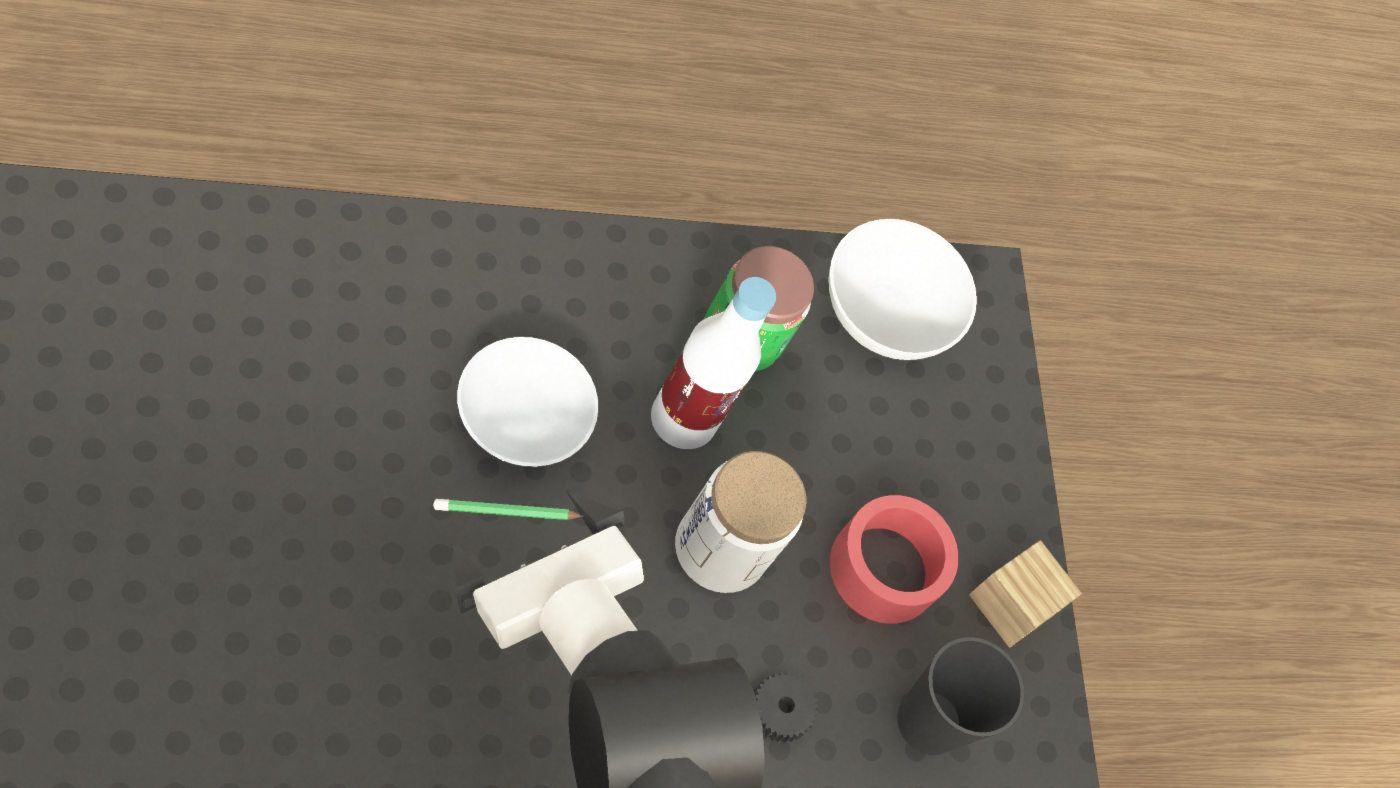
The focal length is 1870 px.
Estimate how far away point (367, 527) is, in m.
1.526
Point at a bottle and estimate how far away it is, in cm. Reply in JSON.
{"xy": [713, 368], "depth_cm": 150.3}
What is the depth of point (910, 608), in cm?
157.5
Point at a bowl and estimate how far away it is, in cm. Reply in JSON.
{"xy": [901, 289], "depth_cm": 175.4}
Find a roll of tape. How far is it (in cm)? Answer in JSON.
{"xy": [919, 534], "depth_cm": 162.9}
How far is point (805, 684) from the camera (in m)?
1.545
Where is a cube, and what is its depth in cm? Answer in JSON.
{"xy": [1025, 593], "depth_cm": 158.9}
